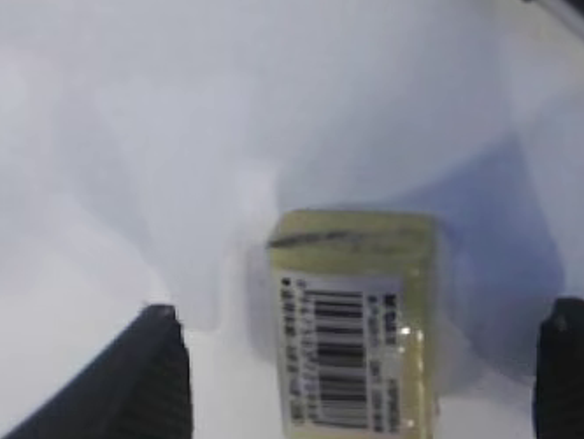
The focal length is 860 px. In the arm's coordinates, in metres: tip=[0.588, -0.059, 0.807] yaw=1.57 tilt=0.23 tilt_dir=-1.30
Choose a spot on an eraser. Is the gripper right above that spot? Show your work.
Eraser: pixel (349, 327)
Going straight down, the gripper lands at: (357, 326)
Gap right in the picture: about -0.001 m
Gap up in the picture: about 0.001 m
Picture right, in the arm's axes = (cos(yaw), sin(yaw)) = (cos(1.57), sin(1.57)) = (0.001, 1.000)
Picture up, in the arm's axes = (-sin(yaw), cos(yaw)) = (-1.000, 0.001)
Move = gap right * picture right + gap up * picture up = -0.001 * (0.001, 1.000) + 0.001 * (-1.000, 0.001) = (-0.001, -0.001) m
Goal = tip + move = (0.588, -0.059) + (-0.001, -0.001) = (0.587, -0.060) m
Distance to move = sqrt((-0.001)^2 + (-0.001)^2) = 0.001 m
Lined up (within 0.02 m)? 0.001 < 0.02, so yes
